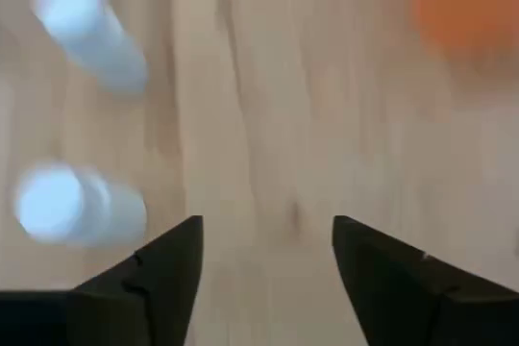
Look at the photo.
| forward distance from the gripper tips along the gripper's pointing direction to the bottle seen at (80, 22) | 9.4 cm |
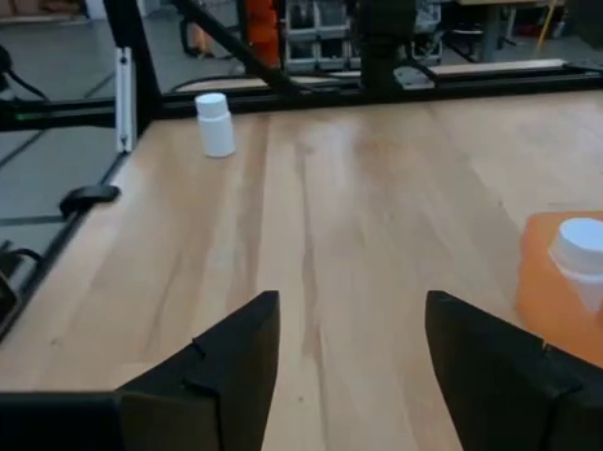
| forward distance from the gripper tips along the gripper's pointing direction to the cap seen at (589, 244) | 12.6 cm |
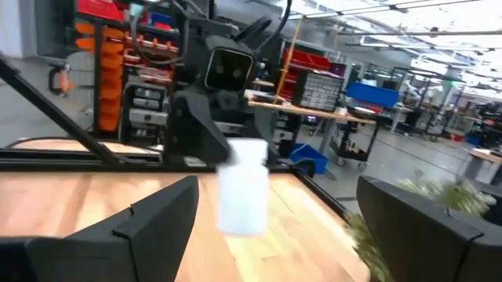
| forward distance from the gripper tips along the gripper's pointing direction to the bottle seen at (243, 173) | 7.4 cm |
